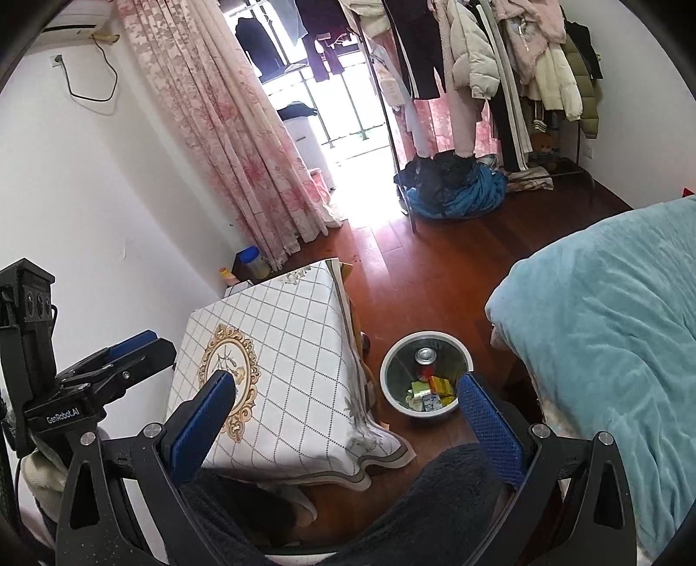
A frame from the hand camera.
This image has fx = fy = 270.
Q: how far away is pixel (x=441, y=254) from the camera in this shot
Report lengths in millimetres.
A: Approximately 1265 mm.
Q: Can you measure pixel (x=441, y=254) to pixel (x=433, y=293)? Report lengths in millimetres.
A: Approximately 253 mm.
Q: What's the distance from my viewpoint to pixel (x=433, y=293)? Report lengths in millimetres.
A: Approximately 1134 mm.
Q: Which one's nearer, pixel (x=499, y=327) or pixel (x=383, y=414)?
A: Pixel (x=499, y=327).
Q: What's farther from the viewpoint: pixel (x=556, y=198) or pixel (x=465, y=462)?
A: Pixel (x=556, y=198).
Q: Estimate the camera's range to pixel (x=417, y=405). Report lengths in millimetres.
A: Approximately 744 mm.
